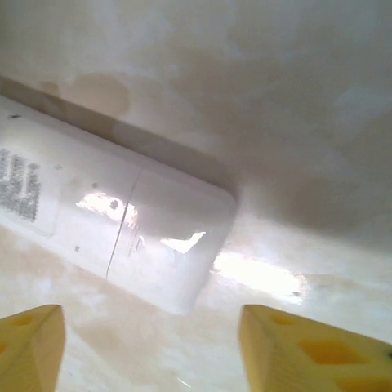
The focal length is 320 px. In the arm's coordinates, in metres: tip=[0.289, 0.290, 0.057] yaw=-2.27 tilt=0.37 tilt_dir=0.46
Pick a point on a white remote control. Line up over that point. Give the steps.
White remote control: at (101, 220)
Where the gripper would land: (176, 275)
Offset right in the picture ≈ -0.029 m
Offset up in the picture ≈ 0.019 m
Picture right, in the arm's axes = (cos(yaw), sin(yaw)) = (cos(-2.27), sin(-2.27)) = (-0.644, -0.765)
Picture up, in the arm's axes = (-sin(yaw), cos(yaw)) = (0.765, -0.644)
Move = offset right × picture right + offset up × picture up = -0.029 × (-0.644, -0.765) + 0.019 × (0.765, -0.644) = (0.033, 0.010) m
Goal = tip + move = (0.289, 0.290) + (0.033, 0.010) = (0.322, 0.300) m
Length of the move = √(0.033² + 0.010²) = 0.034 m
Lined up before the move (within 0.02 m)? 0.034 ≥ 0.02, so no
